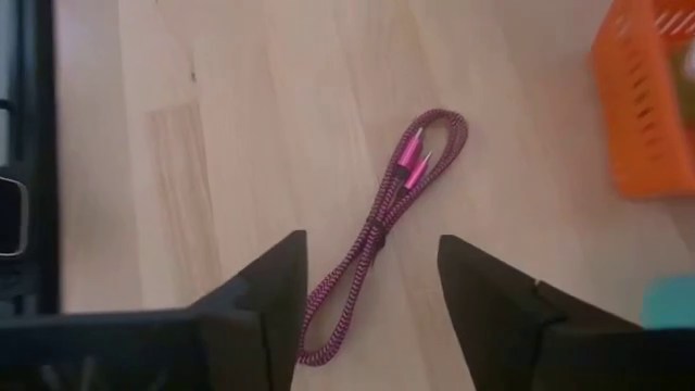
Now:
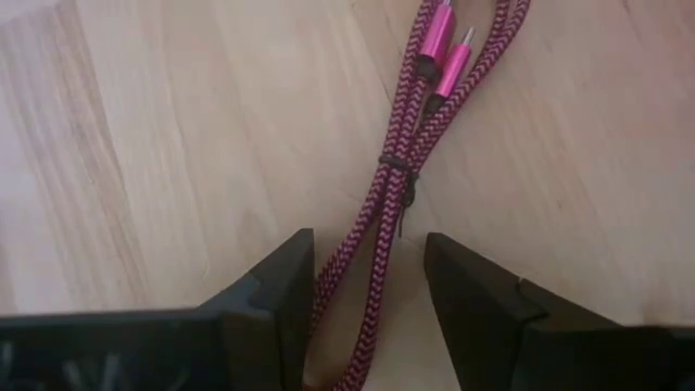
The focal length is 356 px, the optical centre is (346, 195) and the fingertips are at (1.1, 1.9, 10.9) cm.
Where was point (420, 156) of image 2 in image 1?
[391, 221]
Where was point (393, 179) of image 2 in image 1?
[372, 232]
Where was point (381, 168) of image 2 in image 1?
[366, 225]
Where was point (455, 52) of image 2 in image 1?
[420, 165]
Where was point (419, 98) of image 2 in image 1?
[394, 188]
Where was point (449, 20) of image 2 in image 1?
[416, 147]
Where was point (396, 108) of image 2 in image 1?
[380, 191]
